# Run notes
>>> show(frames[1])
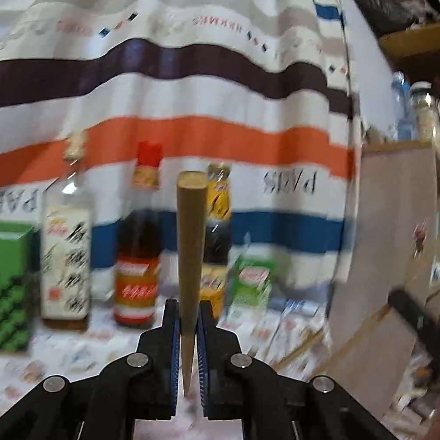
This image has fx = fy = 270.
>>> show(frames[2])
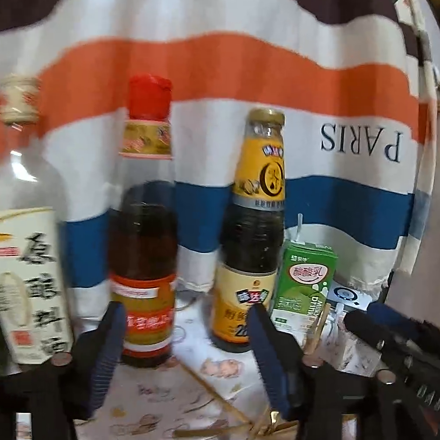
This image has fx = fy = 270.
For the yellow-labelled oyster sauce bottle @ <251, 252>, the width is 5.9 centimeters.
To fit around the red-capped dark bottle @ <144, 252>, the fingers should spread 5.4 centimeters.
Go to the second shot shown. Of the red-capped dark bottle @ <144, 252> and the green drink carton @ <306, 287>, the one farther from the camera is the green drink carton.
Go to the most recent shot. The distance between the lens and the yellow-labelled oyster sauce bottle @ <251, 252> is 23.3 centimeters.
